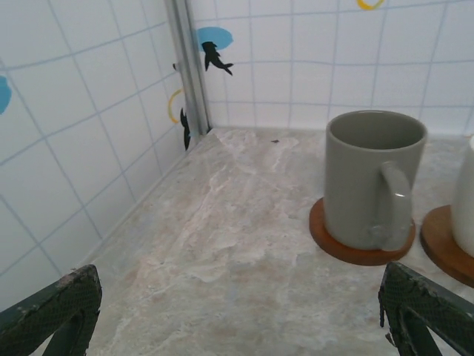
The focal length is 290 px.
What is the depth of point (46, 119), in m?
0.33
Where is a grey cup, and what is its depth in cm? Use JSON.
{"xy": [370, 178], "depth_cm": 23.3}
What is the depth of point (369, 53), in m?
0.47
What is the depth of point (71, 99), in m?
0.35
